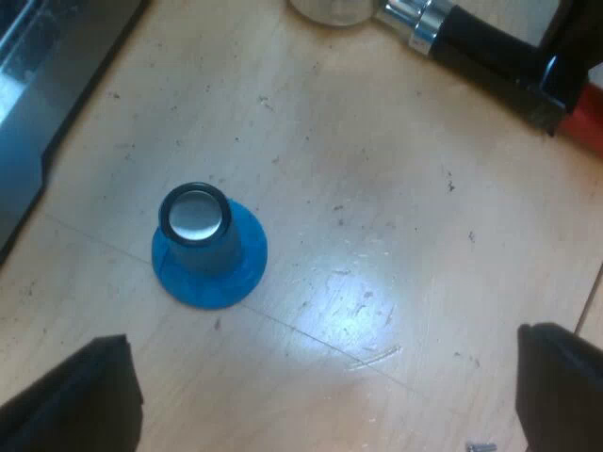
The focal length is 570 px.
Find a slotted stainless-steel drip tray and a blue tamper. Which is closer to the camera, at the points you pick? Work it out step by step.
Slotted stainless-steel drip tray: at (57, 42), depth ≈ 22.5 cm
Blue tamper: at (210, 245), depth ≈ 19.5 cm
Compare the depths: 19.5 < 22.5
Closer: blue tamper
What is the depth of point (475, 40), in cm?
27.0
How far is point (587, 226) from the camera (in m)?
0.280
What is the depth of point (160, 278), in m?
0.249
